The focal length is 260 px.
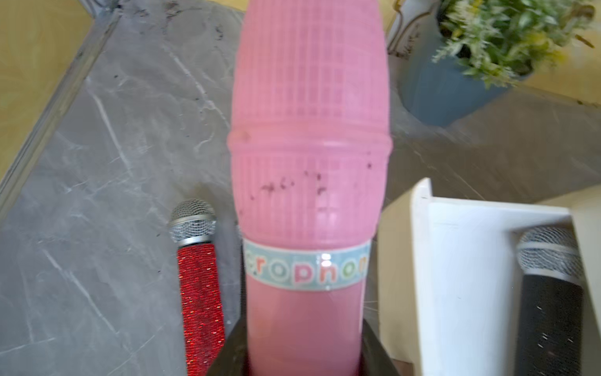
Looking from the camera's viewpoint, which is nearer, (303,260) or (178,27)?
(303,260)

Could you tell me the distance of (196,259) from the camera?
271 mm

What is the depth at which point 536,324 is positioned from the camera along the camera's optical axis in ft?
0.717

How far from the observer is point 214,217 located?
0.295 metres

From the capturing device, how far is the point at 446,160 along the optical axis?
0.393 metres

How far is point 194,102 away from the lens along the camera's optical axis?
1.215 feet

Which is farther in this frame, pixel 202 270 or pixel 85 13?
pixel 85 13

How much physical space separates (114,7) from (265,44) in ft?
1.694

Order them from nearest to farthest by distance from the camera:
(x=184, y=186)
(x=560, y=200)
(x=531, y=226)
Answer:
(x=560, y=200)
(x=531, y=226)
(x=184, y=186)

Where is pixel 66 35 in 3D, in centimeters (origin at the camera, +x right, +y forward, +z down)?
(-35.5, 39.0, -21.7)

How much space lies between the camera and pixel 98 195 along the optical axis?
316 millimetres

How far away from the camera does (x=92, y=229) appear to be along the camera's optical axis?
0.304m

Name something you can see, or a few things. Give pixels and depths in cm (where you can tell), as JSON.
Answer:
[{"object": "pale blue band", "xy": [306, 268]}, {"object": "pink microphone", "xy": [308, 138], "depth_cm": 6.0}]

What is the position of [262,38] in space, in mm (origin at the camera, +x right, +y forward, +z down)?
(-9, 65, -35)

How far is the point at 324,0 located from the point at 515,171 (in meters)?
0.467

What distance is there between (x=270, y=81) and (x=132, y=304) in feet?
1.049

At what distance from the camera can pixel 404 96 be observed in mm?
403

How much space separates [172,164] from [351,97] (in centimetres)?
33.0
